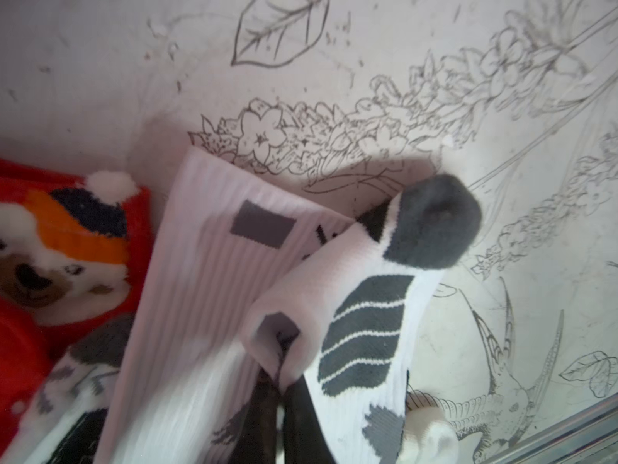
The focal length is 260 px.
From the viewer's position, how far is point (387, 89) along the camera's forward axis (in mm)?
109

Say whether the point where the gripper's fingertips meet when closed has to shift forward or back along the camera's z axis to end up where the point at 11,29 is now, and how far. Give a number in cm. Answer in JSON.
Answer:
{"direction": "back", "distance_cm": 2.6}

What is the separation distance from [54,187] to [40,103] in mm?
28

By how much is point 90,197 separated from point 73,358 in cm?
5.1

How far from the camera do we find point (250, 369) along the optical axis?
0.10 meters

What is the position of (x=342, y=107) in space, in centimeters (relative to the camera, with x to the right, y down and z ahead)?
(1.2, -4.7, 10.6)

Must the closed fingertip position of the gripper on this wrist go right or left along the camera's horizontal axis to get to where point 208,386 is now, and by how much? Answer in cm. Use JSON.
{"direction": "left", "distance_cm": 2.8}

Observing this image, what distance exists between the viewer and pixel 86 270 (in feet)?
0.28

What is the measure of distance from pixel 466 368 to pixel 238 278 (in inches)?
6.58

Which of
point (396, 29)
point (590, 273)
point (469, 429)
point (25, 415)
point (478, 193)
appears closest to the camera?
point (25, 415)

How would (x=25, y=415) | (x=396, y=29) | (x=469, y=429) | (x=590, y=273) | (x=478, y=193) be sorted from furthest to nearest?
(x=469, y=429) > (x=590, y=273) > (x=478, y=193) > (x=396, y=29) > (x=25, y=415)

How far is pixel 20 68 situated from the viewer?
72 mm

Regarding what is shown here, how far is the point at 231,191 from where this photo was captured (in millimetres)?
83

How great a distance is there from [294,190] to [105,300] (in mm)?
84

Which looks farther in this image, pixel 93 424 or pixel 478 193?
pixel 478 193

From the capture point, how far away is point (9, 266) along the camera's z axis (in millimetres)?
79

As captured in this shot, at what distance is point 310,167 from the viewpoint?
0.11 metres

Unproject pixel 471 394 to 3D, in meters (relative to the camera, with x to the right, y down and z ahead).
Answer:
(0.108, 0.103, 0.190)

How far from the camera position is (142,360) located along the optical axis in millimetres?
82

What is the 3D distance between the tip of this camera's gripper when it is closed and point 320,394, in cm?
2.4

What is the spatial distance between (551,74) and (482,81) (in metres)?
0.04

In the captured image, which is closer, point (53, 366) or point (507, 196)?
point (53, 366)

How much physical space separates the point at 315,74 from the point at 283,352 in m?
0.10

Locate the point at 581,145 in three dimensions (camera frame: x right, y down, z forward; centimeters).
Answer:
(13.6, -4.1, 14.6)

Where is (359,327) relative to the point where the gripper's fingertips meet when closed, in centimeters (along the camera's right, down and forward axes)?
(3.0, -1.4, 1.1)

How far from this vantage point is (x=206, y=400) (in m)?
0.10
